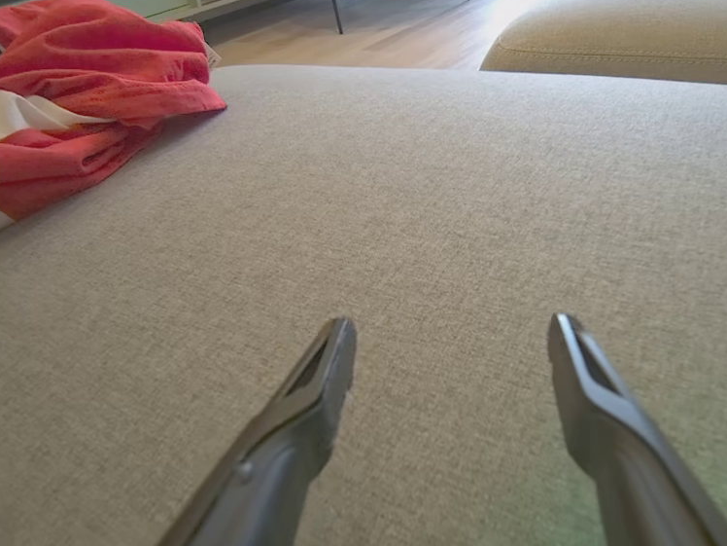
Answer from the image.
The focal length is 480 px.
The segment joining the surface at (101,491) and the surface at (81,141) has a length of 20.0 centimetres.
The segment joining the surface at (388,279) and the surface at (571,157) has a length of 10.4 centimetres.
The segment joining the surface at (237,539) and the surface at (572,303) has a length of 10.8 centimetres.
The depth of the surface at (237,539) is 6.9 centimetres.
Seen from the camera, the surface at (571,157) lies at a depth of 20.0 centimetres.
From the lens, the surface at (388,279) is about 16.4 centimetres away.
